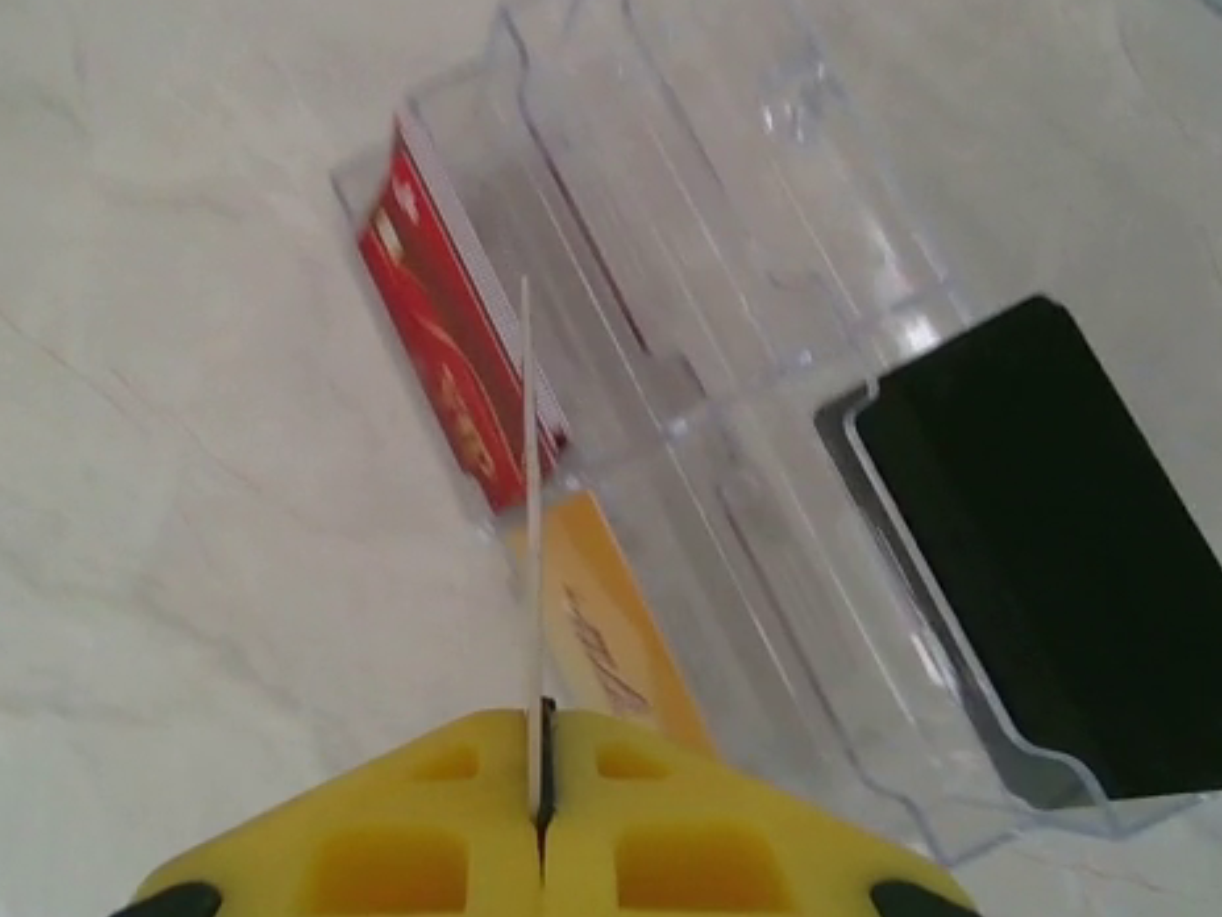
How about the dark card at [1078, 565], does it exceed 8 cm across?
No
Looking at this photo, is the dark card at [1078, 565] or the orange card at [617, 644] farther from where the picture was taken?
The orange card
how far apart the red card at [446, 341] and the orange card at [617, 644]
8.3 cm
Please estimate the real-world length of the dark card at [1078, 565], taking its longest visible dimension.
8.5 cm
